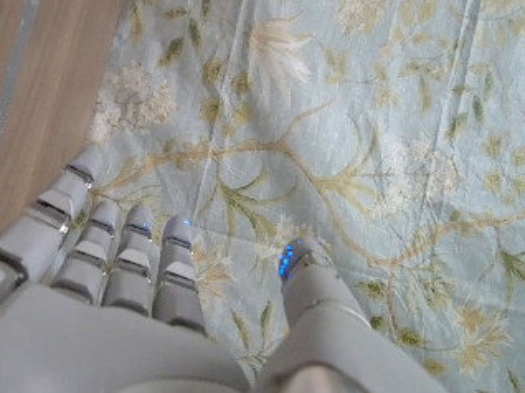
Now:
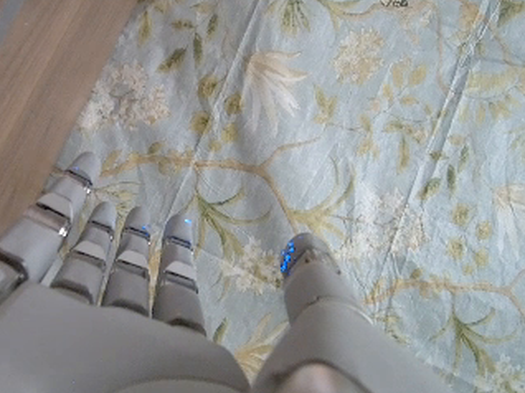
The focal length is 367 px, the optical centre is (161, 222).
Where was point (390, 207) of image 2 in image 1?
[418, 153]
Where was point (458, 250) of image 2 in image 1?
[495, 182]
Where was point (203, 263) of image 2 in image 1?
[238, 250]
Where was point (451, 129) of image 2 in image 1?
[471, 58]
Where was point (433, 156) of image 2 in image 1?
[456, 90]
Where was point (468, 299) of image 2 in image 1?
[513, 230]
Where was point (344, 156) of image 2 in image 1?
[363, 111]
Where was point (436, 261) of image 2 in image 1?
[475, 198]
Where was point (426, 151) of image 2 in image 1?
[448, 87]
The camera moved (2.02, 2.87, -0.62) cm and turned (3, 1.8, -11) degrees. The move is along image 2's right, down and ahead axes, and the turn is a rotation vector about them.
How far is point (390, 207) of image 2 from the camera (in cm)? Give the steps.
Same point in image 1: (418, 153)
Lens distortion: small
Without the rotation = (418, 153) rotated by (-3, -1.8, 11) degrees = (406, 222)
Shift in x = 406 - 390 = 16 px
Pixels from centre = 406 - 161 = 245 px
Depth = (focal length · move right - pixels from centre · move ahead) / shift = (367 · 2.02 - 245 · (-0.62)) / 16 = (741.34 - (-151.9)) / 16 = 893.24 / 16 = 55.8 cm
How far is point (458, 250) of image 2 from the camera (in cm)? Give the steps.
Same point in image 1: (495, 182)
Lens distortion: small
Without the rotation = (495, 182) rotated by (-3, -1.8, 11) degrees = (474, 264)
Shift in x = 474 - 458 = 16 px
Pixels from centre = 474 - 161 = 313 px
Depth = (focal length · move right - pixels from centre · move ahead) / shift = (367 · 2.02 - 313 · (-0.62)) / 16 = (741.34 - (-194.06)) / 16 = 935.4 / 16 = 58.5 cm
